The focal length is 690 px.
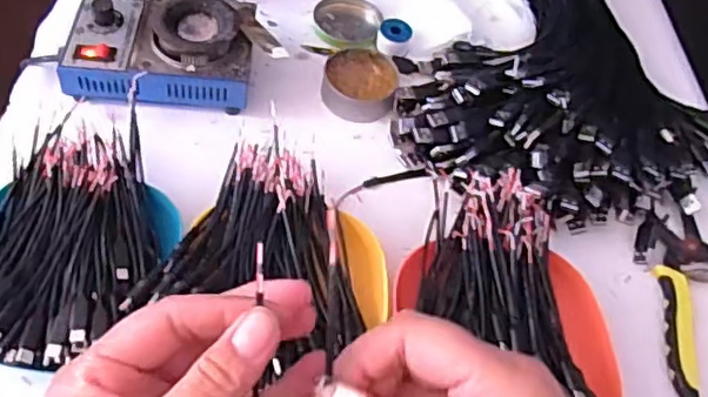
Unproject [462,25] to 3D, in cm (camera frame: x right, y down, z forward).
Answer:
(9.7, -15.8, 61.9)

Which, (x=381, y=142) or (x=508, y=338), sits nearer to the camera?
(x=508, y=338)

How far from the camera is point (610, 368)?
0.456 metres

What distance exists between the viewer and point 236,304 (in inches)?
10.25

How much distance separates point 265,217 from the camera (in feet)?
1.513

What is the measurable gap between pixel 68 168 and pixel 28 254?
6.6 cm

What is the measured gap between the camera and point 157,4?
563 millimetres

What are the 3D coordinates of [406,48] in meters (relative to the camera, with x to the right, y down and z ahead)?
(0.047, -0.139, 0.628)

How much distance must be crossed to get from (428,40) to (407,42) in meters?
0.019

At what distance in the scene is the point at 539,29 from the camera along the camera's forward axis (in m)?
0.646

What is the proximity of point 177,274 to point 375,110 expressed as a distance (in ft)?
0.753

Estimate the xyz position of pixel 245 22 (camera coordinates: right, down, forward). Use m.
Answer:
(-0.091, -0.147, 0.560)

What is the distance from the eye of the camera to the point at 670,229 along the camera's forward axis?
0.556 metres

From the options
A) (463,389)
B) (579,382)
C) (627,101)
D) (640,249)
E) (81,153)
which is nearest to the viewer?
(463,389)

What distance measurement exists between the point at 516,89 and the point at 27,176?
1.257 ft

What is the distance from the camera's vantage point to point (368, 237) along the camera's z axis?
48.4cm

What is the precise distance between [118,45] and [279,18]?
0.526ft

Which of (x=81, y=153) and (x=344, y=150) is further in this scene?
(x=344, y=150)

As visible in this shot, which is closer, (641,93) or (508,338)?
(508,338)

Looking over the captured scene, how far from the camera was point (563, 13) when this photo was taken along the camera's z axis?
2.089 ft

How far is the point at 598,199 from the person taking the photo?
540mm

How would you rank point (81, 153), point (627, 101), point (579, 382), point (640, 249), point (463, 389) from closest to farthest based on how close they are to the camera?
point (463, 389) < point (579, 382) < point (81, 153) < point (640, 249) < point (627, 101)

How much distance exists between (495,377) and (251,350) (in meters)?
0.084
